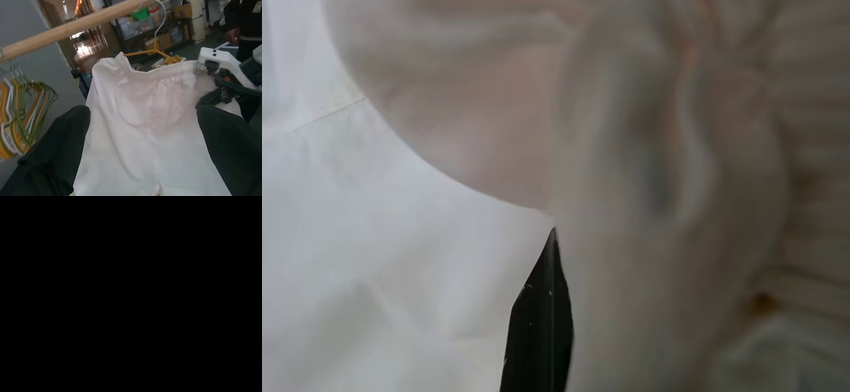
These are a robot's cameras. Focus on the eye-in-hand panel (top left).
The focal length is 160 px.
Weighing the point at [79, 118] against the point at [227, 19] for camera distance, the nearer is the point at [79, 118].
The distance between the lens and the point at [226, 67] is 264mm.
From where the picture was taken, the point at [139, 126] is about 340mm away.
